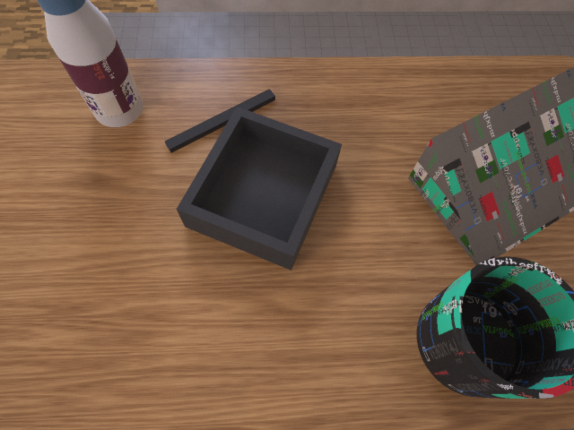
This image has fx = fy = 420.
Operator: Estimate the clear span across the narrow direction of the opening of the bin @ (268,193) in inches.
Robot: Around 3in.
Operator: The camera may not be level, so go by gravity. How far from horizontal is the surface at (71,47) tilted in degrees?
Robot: Around 70 deg.
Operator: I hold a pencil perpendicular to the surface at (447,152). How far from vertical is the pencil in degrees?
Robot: Around 32 deg.
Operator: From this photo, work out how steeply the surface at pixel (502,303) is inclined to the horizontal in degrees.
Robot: Around 88 deg.
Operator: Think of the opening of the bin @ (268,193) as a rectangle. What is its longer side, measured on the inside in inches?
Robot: Around 3in.
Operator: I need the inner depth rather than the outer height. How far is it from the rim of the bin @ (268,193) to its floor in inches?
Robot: Around 1in.
